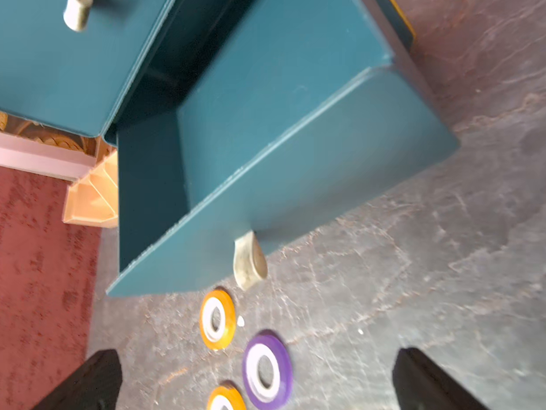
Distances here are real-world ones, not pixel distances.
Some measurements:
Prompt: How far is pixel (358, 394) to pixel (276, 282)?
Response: ~10.0 centimeters

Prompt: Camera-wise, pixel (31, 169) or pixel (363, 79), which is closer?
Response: pixel (363, 79)

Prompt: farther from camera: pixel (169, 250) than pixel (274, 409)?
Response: no

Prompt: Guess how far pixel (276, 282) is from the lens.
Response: ~27.0 centimeters

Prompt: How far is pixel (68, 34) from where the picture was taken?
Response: ~14.7 centimeters

